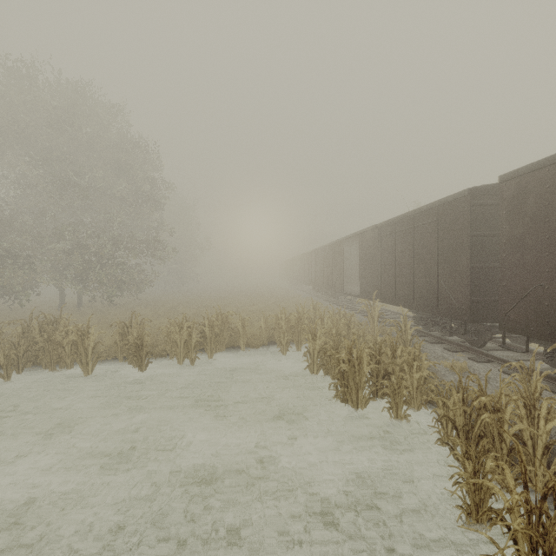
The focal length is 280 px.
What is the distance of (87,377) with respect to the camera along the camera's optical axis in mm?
9102

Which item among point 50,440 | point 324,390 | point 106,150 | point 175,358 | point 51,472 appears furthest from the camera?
point 106,150

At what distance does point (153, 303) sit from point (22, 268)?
10.1m

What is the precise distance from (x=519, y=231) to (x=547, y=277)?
1.18m

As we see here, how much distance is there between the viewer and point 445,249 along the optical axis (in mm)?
8516

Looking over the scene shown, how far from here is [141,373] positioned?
9391 mm

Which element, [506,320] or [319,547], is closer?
[319,547]

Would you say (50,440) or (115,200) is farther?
(115,200)

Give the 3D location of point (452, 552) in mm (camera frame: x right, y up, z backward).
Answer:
(2266, -3578, -3617)

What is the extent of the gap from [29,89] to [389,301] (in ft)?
88.6

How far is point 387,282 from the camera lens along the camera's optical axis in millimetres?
12281

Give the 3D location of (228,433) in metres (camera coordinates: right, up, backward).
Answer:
(-1.15, -3.56, -6.39)

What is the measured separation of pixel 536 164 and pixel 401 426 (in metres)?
6.33

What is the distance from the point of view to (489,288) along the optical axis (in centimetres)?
766

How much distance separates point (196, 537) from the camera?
3.93 meters

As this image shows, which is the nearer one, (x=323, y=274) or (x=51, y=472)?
(x=51, y=472)

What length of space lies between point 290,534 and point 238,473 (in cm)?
151

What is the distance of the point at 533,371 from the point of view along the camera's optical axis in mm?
4977

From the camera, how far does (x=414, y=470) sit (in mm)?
5094

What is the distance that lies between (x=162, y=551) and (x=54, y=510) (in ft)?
6.93

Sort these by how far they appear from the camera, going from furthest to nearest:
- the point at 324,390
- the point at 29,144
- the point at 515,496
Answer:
1. the point at 29,144
2. the point at 324,390
3. the point at 515,496

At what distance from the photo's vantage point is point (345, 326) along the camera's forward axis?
10117 mm

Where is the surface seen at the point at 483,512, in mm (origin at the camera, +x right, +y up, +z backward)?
(2217, -2536, -3000)
